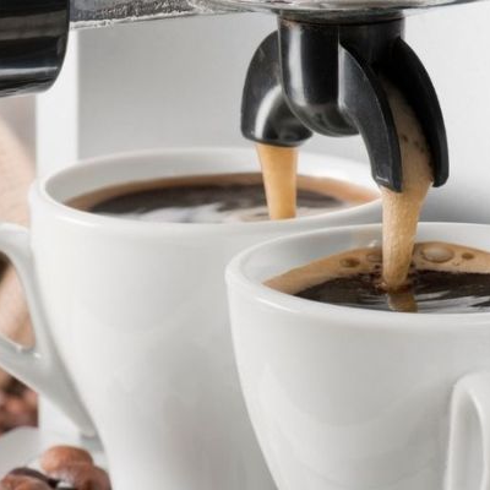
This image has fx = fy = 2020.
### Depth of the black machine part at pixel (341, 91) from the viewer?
342 mm.

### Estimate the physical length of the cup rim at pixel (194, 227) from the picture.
70 mm.

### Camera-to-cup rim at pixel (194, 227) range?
387 mm.

